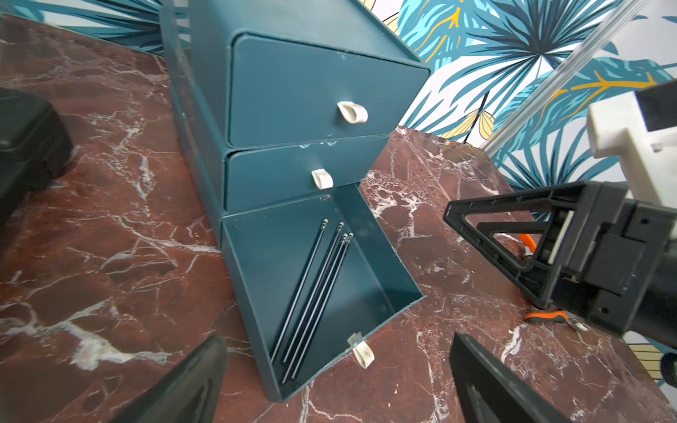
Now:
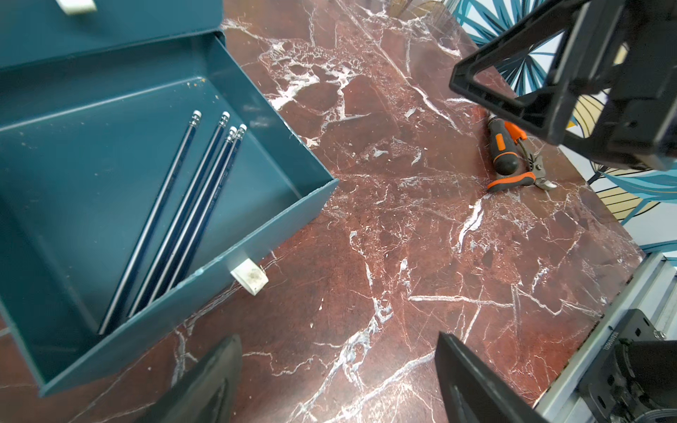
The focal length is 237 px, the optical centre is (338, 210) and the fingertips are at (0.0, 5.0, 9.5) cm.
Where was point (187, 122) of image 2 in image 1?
[319, 226]
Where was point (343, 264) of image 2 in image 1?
[412, 359]
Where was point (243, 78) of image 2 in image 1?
[361, 202]
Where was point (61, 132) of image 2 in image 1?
[254, 221]
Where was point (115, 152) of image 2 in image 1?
[280, 240]
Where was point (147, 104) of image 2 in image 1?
[297, 209]
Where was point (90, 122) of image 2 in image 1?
[268, 217]
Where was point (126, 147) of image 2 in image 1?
[286, 238]
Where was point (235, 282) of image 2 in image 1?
[349, 354]
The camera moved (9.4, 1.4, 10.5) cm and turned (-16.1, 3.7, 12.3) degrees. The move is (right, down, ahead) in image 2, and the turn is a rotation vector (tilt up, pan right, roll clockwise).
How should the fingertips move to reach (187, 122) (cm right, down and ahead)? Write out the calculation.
Same point in image 1: (319, 226)
Lens distortion: small
With the camera's turn undone = (319, 226) rotated by (16.1, -3.7, -12.3) degrees = (300, 164)
Shift in x = 300 - 187 = 113 px
Pixels from centre = 300 - 338 = -38 px
Depth = (focal length · move right - pixels from centre · move ahead) / shift = (237 · 9.4 - (-38) · 10.5) / 113 = (2227.8 - (-399)) / 113 = 2626.8 / 113 = 23.2 cm
Right of the camera ≈ -14.8 cm
Down from the camera ≈ -8.1 cm
From the fingertips = (right, down, depth) - fingertips = (-14.8, -8.1, 23.2) - (0.0, 5.0, 9.5) = (-14.8, -13.1, 13.7) cm
Between the fingers? no
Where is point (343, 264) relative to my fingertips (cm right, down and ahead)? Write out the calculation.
Same point in image 1: (412, 359)
Lens distortion: small
With the camera's turn undone = (412, 359) rotated by (16.1, -3.7, -12.3) degrees = (408, 262)
Shift in x = 408 - 343 = 65 px
Pixels from centre = 408 - 338 = 70 px
Depth = (focal length · move right - pixels from centre · move ahead) / shift = (237 · 9.4 - 70 · 10.5) / 65 = (2227.8 - 735) / 65 = 1492.8 / 65 = 23.0 cm
Right of the camera ≈ 0.6 cm
Down from the camera ≈ 5.0 cm
From the fingertips = (right, down, depth) - fingertips = (0.6, 5.0, 23.0) - (0.0, 5.0, 9.5) = (0.6, 0.0, 13.5) cm
Between the fingers? no
